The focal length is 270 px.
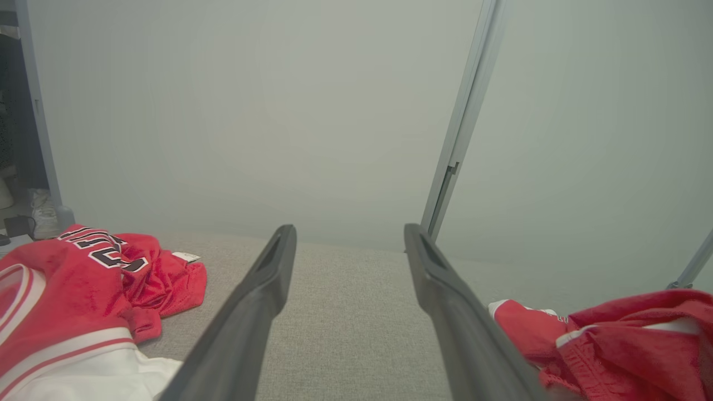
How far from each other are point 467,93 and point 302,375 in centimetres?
68.4

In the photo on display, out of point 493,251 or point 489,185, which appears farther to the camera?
point 493,251

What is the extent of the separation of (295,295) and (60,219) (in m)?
0.775

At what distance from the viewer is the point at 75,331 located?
19.1 cm

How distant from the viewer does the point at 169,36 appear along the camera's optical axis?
557mm

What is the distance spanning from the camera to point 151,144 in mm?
634

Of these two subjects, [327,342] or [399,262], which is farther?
[399,262]

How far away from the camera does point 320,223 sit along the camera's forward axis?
0.749 m

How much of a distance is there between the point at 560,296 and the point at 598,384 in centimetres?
26.8

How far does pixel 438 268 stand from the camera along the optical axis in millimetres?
81

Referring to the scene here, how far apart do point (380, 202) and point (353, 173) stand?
0.110 metres

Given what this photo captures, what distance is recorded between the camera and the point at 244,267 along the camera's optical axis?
1.212 ft

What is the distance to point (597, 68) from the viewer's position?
25.76 inches

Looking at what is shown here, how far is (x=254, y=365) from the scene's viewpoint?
0.216 feet

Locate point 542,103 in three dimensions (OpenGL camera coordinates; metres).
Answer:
(0.471, 0.277, -0.682)

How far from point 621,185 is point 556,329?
0.792 meters

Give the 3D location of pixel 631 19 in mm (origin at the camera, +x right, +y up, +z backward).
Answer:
(660, 464, -610)

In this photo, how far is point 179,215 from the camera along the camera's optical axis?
2.316 ft

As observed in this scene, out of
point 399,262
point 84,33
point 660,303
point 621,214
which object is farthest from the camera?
point 621,214

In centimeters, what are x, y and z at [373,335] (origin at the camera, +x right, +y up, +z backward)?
(1.8, -13.1, -29.1)

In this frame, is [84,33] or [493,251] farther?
[493,251]

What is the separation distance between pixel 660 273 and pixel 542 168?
69.0cm

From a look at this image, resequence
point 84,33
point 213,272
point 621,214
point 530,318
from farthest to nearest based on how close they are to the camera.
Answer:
1. point 621,214
2. point 84,33
3. point 213,272
4. point 530,318
